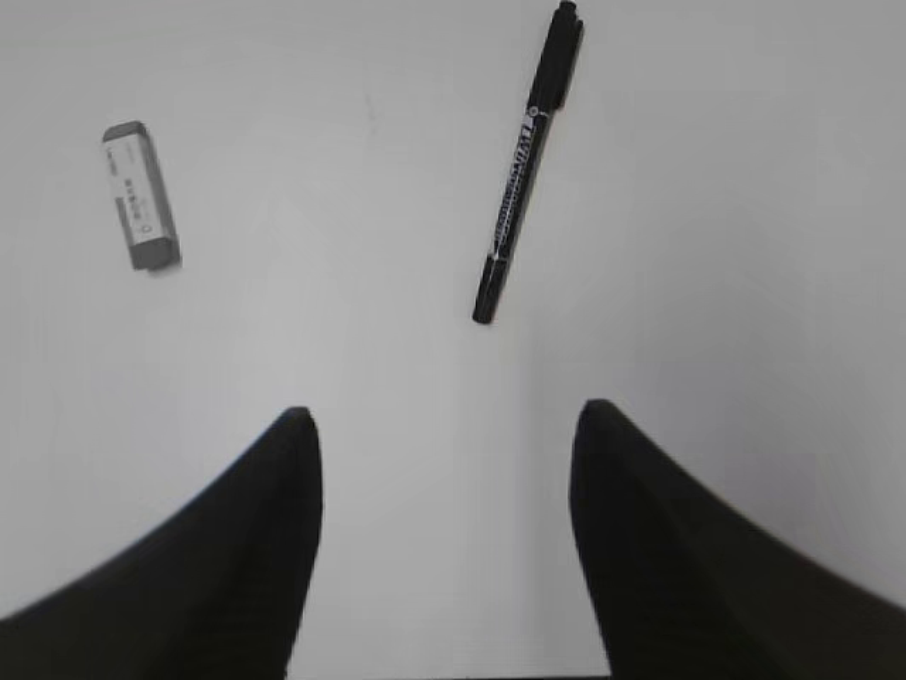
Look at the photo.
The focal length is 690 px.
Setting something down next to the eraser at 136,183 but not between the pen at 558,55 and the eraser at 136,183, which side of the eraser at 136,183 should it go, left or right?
left
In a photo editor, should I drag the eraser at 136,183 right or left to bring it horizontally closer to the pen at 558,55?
right
